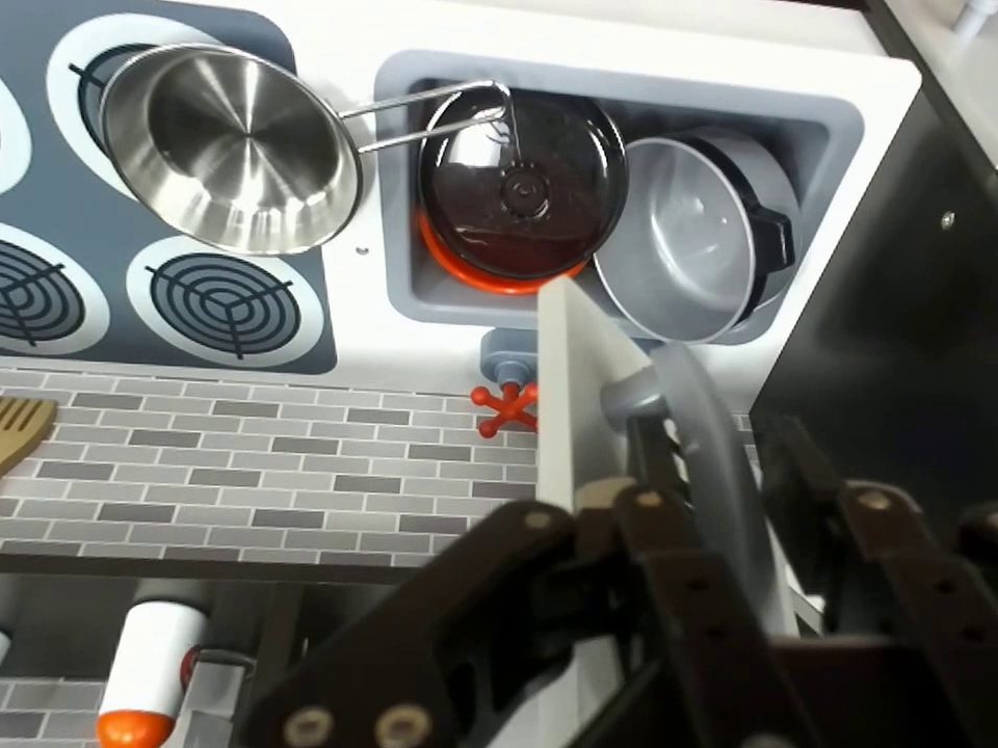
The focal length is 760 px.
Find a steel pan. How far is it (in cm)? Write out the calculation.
Location: (231, 152)
Edges: (286, 253), (307, 88)
Apparent size = sqrt((307 - 286)^2 + (253 - 88)^2) = 166 px
Real size ≈ 8.8 cm
Depth = focal length * real size / apparent size = 760 * 8.8 / 166 = 40.3 cm
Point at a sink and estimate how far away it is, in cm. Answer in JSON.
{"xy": [833, 136], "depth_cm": 40.7}
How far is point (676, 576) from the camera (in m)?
0.100
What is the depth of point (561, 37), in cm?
36.5
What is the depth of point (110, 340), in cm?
50.3
